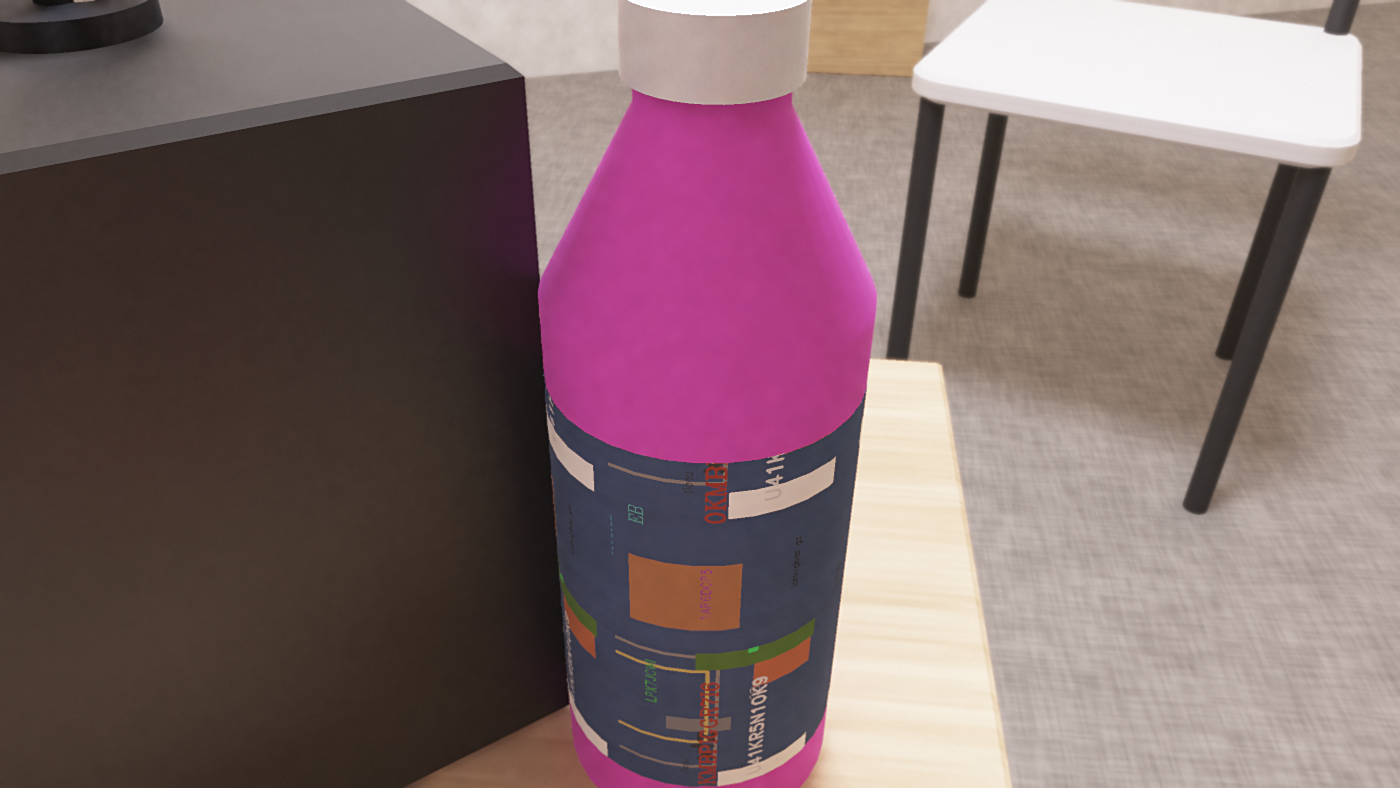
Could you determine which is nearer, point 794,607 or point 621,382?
point 621,382

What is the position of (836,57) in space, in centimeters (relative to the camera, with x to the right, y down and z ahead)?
(32.0, -79.0, 255.9)

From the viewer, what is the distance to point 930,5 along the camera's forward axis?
2.751 metres

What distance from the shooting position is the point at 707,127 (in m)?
0.166

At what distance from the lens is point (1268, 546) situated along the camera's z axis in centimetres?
123.6

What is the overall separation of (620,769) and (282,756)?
6.9 centimetres

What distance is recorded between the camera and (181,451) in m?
0.175

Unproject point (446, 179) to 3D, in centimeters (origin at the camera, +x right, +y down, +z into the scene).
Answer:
(-4.1, -3.5, 17.8)

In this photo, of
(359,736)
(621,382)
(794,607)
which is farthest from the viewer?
(359,736)

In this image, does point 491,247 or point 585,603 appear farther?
point 585,603

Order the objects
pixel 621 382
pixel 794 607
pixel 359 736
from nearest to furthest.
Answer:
pixel 621 382 → pixel 794 607 → pixel 359 736

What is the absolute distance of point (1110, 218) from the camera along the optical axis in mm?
1948

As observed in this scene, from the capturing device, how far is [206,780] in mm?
210

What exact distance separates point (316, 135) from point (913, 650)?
0.195 metres

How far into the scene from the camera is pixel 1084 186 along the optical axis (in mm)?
2063

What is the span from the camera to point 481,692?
243 mm

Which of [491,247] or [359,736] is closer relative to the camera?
[491,247]

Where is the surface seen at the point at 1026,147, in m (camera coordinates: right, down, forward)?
(0.665, -0.502, 2.221)

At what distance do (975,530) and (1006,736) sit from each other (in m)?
0.289

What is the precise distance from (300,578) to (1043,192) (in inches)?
79.29

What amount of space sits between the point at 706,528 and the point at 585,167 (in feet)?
6.491

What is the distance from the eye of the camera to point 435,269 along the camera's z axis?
185 mm

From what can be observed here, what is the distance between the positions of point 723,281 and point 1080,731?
97.9 centimetres
